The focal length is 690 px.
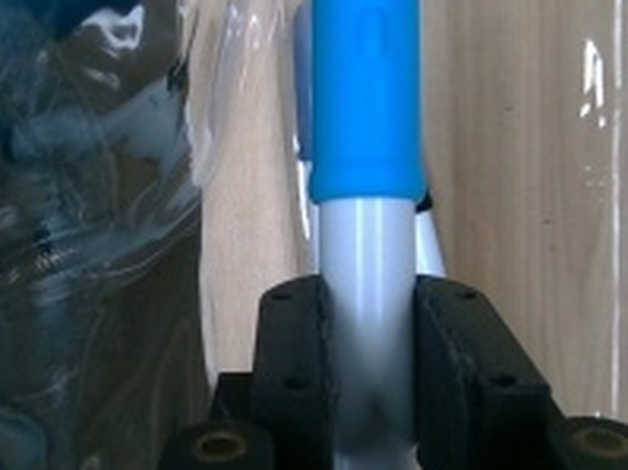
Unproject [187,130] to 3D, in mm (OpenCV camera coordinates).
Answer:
(-41, -33, 224)

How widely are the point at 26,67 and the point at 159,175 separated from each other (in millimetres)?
66

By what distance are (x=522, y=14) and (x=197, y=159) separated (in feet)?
0.356

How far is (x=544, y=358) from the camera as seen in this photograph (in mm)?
218

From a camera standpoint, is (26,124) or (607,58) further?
(26,124)

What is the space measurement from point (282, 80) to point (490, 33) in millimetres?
64

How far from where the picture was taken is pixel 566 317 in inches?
8.50

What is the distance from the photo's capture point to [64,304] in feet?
0.837

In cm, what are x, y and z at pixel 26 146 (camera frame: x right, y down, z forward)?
(-10.4, -3.2, 25.1)

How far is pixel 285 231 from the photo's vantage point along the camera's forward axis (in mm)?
221

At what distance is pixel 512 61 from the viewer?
0.210 meters

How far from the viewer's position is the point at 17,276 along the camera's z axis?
250 mm

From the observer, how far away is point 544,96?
0.687ft

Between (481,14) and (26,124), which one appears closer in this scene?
(481,14)

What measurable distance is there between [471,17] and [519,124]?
0.114 feet

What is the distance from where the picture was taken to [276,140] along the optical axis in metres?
0.218

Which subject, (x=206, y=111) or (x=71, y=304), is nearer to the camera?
(x=206, y=111)
